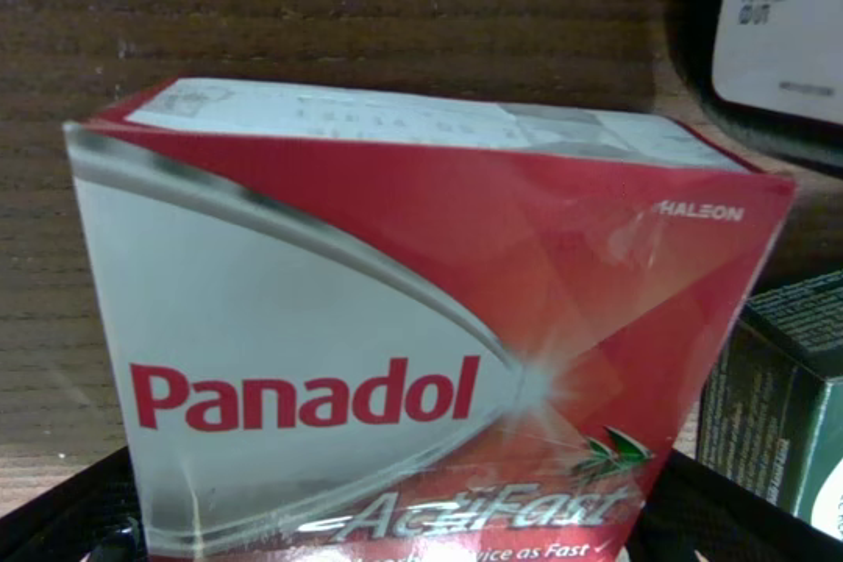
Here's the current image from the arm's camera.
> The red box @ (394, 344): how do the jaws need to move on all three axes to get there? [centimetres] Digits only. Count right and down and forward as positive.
(+0.2, -4.2, -2.4)
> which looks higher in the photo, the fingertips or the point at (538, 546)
the fingertips
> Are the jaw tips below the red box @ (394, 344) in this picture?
yes
